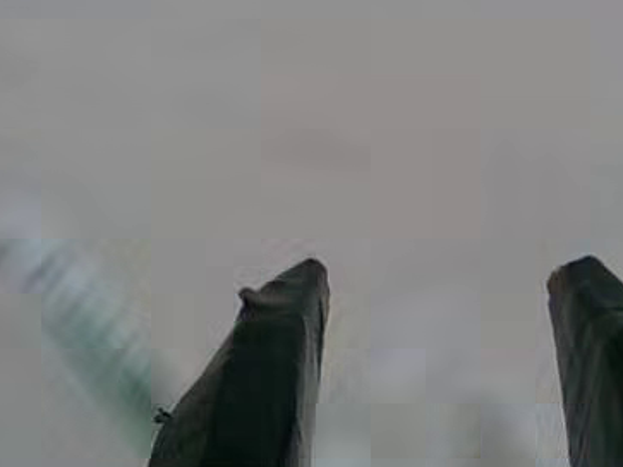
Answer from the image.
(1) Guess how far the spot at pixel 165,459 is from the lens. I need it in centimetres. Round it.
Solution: 7 cm
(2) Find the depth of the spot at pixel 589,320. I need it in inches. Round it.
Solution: 3 in
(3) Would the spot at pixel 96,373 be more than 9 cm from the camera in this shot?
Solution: yep
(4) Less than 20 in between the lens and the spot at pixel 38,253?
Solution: yep
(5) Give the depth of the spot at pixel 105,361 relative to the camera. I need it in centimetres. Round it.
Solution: 20 cm
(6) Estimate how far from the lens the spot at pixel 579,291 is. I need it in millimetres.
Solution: 91 mm
